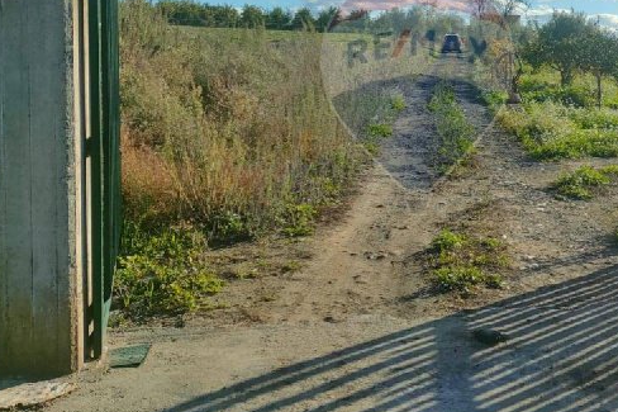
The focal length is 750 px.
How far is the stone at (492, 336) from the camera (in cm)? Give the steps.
Opposite edges: (472, 336), (509, 337)
Actual span ≈ 23.4 cm
Span in the image = √((509 - 472)² + (337 - 336)²) = 37 px
Distance = focal length · actual span / span in the image = 750 · 23.4 / 37 = 474.3 cm
